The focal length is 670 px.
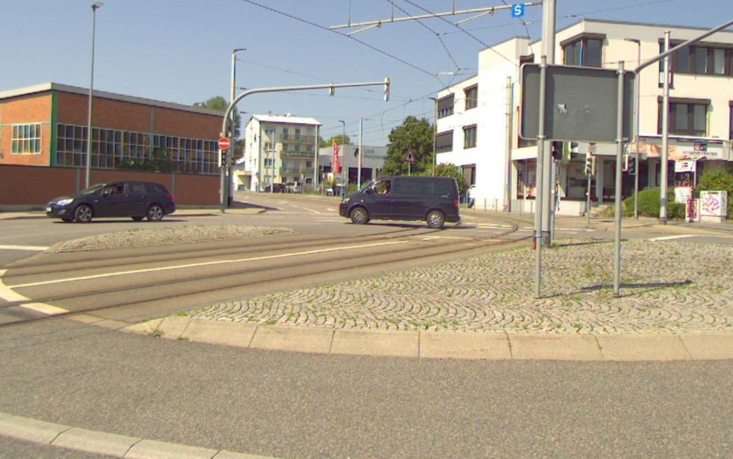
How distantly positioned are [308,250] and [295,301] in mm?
7359

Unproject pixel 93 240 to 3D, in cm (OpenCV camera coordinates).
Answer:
(-587, 23, 1417)

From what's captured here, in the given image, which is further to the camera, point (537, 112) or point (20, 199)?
point (20, 199)

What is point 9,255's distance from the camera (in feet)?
39.4

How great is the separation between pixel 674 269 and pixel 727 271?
72 cm

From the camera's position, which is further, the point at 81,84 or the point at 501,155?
the point at 501,155

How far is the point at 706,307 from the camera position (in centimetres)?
718

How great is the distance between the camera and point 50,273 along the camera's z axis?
32.8 ft

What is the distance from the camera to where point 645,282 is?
8.95m

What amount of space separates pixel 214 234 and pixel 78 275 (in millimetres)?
7378

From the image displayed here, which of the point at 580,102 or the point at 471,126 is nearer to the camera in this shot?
the point at 580,102

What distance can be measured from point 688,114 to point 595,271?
3719 cm

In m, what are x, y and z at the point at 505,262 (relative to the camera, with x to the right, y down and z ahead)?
(2.33, 0.53, 11.49)

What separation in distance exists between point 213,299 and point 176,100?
32211 millimetres

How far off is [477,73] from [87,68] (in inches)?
1227

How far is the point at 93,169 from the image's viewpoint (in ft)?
102

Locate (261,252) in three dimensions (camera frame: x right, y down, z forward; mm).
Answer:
(-2169, 454, 13765)

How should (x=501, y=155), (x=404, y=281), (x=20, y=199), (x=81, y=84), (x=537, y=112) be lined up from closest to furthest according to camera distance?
1. (x=537, y=112)
2. (x=404, y=281)
3. (x=20, y=199)
4. (x=81, y=84)
5. (x=501, y=155)

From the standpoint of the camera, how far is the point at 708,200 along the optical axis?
1243 inches

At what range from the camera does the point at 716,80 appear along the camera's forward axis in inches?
1690

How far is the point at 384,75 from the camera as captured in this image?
111 ft

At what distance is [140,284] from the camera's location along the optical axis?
9466 mm

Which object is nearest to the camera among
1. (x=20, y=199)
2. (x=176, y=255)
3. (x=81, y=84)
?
(x=176, y=255)
